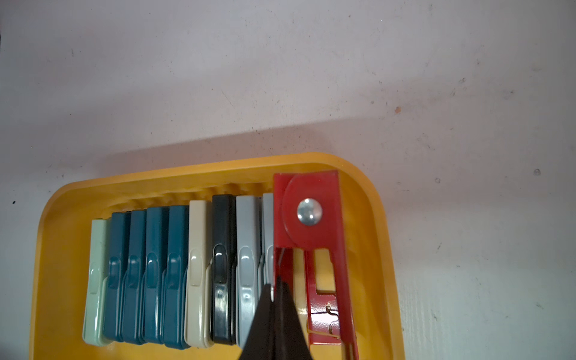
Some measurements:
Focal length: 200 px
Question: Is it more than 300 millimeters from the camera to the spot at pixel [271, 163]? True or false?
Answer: False.

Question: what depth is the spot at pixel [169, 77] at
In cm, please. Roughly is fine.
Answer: 30 centimeters.

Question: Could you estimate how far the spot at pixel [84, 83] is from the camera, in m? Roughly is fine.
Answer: 0.33 meters.

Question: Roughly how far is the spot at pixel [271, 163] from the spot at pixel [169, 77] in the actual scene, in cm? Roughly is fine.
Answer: 24 centimeters.

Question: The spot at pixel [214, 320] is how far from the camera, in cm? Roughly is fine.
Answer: 21 centimeters.

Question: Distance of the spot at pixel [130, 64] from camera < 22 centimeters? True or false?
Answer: False.

